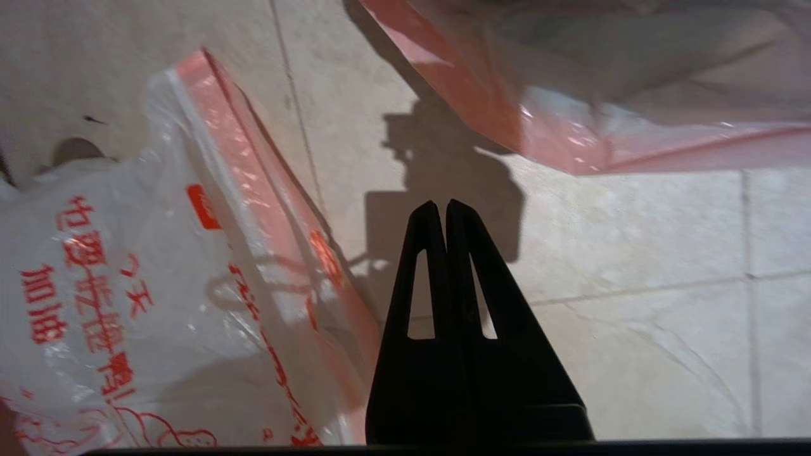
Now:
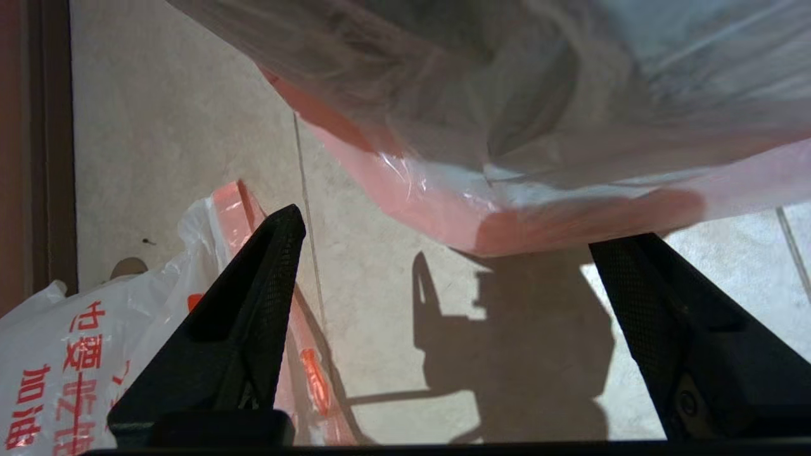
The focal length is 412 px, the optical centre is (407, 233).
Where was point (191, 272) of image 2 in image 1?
[180, 161]
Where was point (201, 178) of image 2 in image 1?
[150, 44]
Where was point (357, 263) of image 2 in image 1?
[351, 144]
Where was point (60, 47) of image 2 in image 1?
out of view
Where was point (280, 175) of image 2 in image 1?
[254, 44]
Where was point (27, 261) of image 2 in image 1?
out of view
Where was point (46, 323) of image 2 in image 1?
[23, 223]
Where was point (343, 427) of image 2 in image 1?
[348, 291]
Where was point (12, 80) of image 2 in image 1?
out of view
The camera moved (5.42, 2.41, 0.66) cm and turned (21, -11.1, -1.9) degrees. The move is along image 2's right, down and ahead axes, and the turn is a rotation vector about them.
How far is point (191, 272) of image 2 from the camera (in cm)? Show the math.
Same point in image 1: (180, 161)
Lens distortion: small
With the camera's turn undone = (180, 161) rotated by (-21, 11.1, 1.9) degrees = (275, 308)
Shift in x = 275 - 191 = 84 px
Pixels from centre = 275 - 407 = -132 px
Depth = (focal length * move right - pixels from centre * move ahead) / shift = (412 * 5.42 - (-132) * 0.66) / 84 = (2233.04 - (-87.12)) / 84 = 2320.16 / 84 = 27.6 cm
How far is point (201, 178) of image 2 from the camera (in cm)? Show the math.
Same point in image 1: (150, 44)
Lens distortion: small
With the camera's turn undone = (150, 44) rotated by (-21, 11.1, 1.9) degrees = (270, 210)
Shift in x = 270 - 201 = 69 px
Pixels from centre = 270 - 407 = -137 px
Depth = (focal length * move right - pixels from centre * move ahead) / shift = (412 * 5.42 - (-137) * 0.66) / 69 = (2233.04 - (-90.42)) / 69 = 2323.46 / 69 = 33.7 cm
